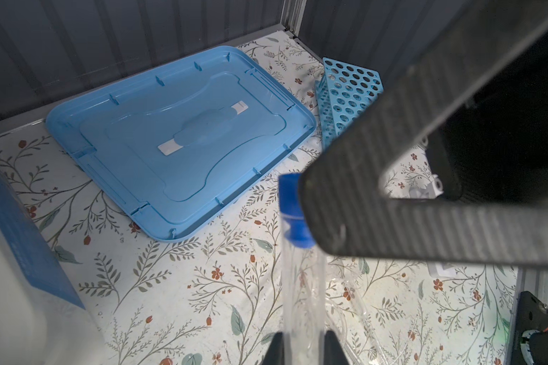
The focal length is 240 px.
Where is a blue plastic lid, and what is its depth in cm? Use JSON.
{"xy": [174, 136], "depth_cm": 35.8}
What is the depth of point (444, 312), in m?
0.37
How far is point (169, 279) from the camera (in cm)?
28.2
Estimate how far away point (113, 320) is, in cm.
25.0
